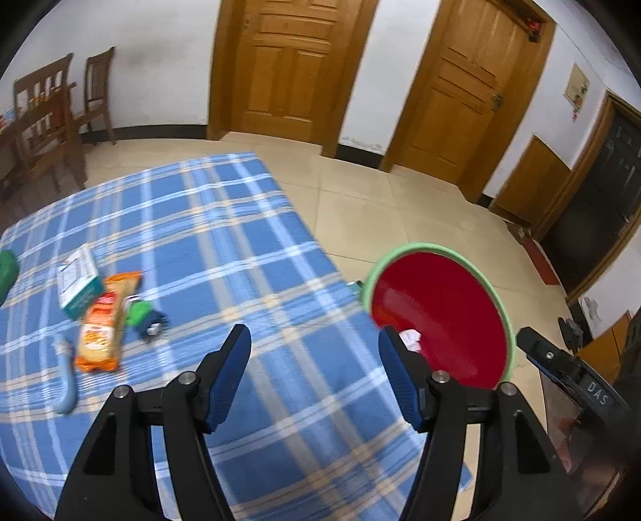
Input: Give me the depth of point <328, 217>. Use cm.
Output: 122.5 centimetres
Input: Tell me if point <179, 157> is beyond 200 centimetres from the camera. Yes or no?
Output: no
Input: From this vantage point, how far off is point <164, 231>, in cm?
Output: 24.3 centimetres
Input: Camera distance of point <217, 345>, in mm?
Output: 180 millimetres
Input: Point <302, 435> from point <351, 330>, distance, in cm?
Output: 10.2 centimetres
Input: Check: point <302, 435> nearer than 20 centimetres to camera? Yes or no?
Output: yes
